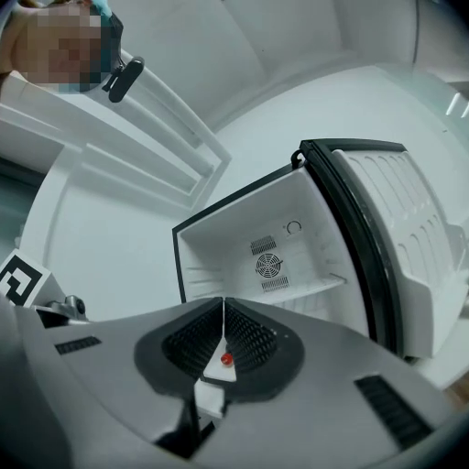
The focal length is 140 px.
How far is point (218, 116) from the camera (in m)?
1.387
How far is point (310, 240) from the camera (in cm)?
39.0
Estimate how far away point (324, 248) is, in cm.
31.0
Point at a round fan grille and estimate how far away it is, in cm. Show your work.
Location: (268, 264)
Opposite edges: (258, 260), (280, 271)
Span in pixels = √((280 − 258)² + (271 − 260)²) = 25 px
Real span ≈ 8.2 cm
Depth = focal length × real span ÷ span in pixels = 140 × 8.2 ÷ 25 = 45.9 cm
